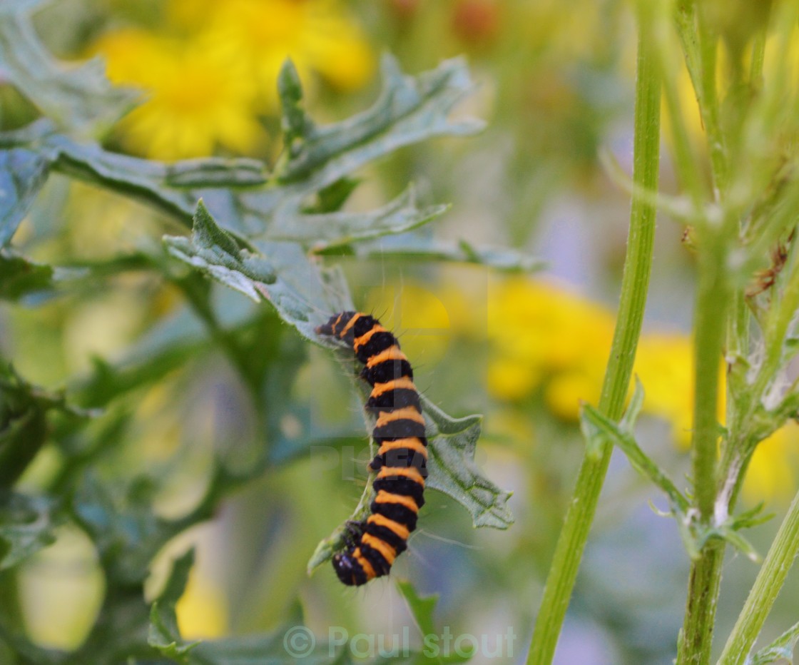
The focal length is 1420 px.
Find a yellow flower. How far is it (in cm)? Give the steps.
Pixel: (182, 95)
Edges: (98, 43), (259, 140)
Apparent size = √((259 − 98)² + (140 − 43)²) = 188 px
Physical size ≈ 1.9 cm
Depth = focal length × physical size ÷ apparent size = 1420 × 1.9 ÷ 188 = 14.4 cm
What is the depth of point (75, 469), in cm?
10.3
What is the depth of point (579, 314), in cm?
13.8
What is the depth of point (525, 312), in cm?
13.8
